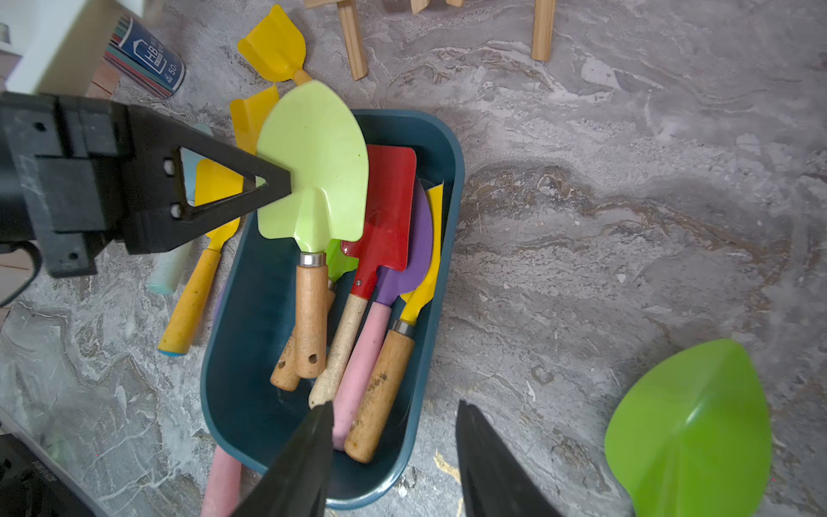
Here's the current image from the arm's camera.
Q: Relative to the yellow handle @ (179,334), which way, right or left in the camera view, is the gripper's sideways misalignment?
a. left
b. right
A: b
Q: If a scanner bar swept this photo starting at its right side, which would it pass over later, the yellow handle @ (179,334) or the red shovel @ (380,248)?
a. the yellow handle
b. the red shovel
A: a
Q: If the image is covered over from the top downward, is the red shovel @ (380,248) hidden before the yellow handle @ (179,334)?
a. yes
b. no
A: a
